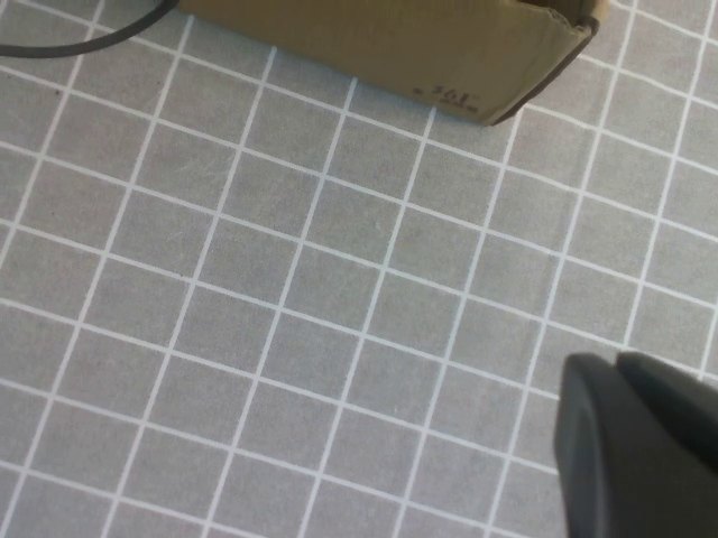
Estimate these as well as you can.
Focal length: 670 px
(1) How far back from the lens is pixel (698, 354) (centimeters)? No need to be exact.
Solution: 40 cm.
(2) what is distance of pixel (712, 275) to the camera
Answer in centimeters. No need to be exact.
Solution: 40 cm.
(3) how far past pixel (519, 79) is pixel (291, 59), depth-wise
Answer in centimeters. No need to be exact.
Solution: 7 cm.
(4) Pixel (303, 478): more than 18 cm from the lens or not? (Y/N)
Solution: Y.
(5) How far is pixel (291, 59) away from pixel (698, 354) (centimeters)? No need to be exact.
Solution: 29 cm.
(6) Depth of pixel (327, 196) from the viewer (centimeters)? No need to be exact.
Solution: 38 cm.
